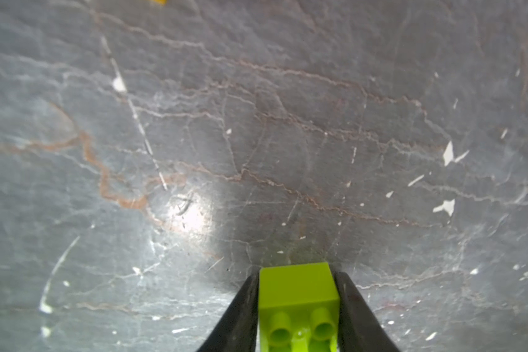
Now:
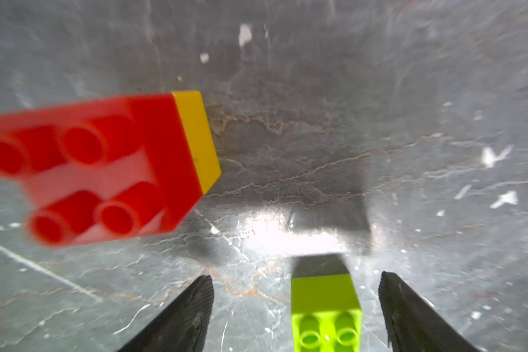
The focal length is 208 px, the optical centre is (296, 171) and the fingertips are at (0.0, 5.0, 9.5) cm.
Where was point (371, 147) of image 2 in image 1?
[354, 78]
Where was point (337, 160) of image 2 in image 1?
[314, 74]
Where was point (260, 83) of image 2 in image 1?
out of view
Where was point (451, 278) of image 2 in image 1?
[372, 275]
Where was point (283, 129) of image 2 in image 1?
out of view
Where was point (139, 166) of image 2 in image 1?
out of view
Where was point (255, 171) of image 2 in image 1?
[212, 30]
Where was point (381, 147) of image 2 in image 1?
[363, 85]
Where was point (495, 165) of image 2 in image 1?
[449, 165]
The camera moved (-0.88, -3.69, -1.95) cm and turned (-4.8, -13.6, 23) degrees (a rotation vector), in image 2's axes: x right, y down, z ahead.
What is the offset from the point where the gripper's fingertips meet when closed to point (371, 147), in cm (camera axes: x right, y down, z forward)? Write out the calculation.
Match in image 1: (354, 78)
Lens distortion: small
Corrected for the turn = (354, 78) rotated by (4.8, 13.6, -23) degrees = (363, 20)
Shift in y = 20 - 147 = -127 px
Pixels from centre = 20 - 171 = -151 px
Depth = (focal length * move down - pixels from centre * move ahead) / shift = (208 * (-3.69) - (-151) * (-1.95)) / (-127) = (-767.52 - 294.45) / (-127) = -1061.97 / (-127) = 8.4 cm
Right of the camera = (x - centre x) * depth / focal length = (371 - 296) * 8.4 / 208 = 3.0 cm
Down from the camera = (y - centre y) * depth / focal length = (147 - 171) * 8.4 / 208 = -1.0 cm
Offset = (right, down, depth) - fingertips = (3.0, -1.0, 8.4) - (0.0, 5.0, 9.5) = (3.0, -6.0, -1.1) cm
Between the fingers? no
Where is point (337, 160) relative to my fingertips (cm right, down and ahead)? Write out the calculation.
Match in image 1: (314, 74)
Lens distortion: small
Corrected for the turn = (314, 74) rotated by (4.8, 13.6, -23) degrees = (319, 40)
Shift in y = 40 - 160 = -120 px
Pixels from centre = 40 - 171 = -131 px
Depth = (focal length * move down - pixels from centre * move ahead) / shift = (208 * (-3.69) - (-131) * (-1.95)) / (-120) = (-767.52 - 255.45) / (-120) = -1022.97 / (-120) = 8.5 cm
Right of the camera = (x - centre x) * depth / focal length = (337 - 296) * 8.5 / 208 = 1.7 cm
Down from the camera = (y - centre y) * depth / focal length = (160 - 171) * 8.5 / 208 = -0.4 cm
Offset = (right, down, depth) - fingertips = (1.7, -0.4, 8.5) - (0.0, 5.0, 9.5) = (1.7, -5.4, -1.0) cm
Between the fingers? no
